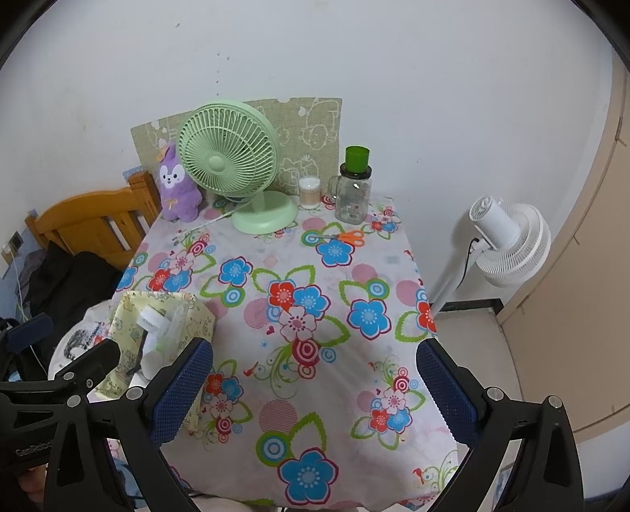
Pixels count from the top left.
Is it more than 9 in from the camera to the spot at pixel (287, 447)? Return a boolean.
True

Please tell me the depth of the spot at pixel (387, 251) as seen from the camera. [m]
0.551 m

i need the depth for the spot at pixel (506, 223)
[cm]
55.5 cm

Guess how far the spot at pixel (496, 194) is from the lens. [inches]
27.1 in

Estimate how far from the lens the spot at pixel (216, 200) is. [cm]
70.8 cm

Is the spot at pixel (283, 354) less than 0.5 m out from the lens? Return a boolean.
True

